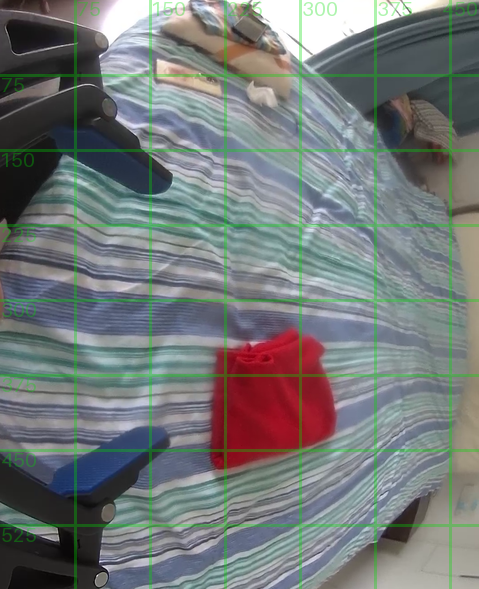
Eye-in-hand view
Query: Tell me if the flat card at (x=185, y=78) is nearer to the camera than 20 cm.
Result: No.
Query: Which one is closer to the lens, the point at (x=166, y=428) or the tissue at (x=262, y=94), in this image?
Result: The point at (x=166, y=428).
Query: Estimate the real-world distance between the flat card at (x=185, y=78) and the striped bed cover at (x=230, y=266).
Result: 39 cm.
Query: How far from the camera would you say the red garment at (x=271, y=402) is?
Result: 39 cm.
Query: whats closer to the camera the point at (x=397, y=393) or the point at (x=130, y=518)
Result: The point at (x=130, y=518).
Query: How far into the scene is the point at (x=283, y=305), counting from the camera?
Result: 47 cm.
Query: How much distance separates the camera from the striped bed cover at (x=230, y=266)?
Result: 42 cm.
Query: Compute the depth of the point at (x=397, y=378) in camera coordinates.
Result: 80 cm.
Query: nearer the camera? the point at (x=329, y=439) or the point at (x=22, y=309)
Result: The point at (x=22, y=309).
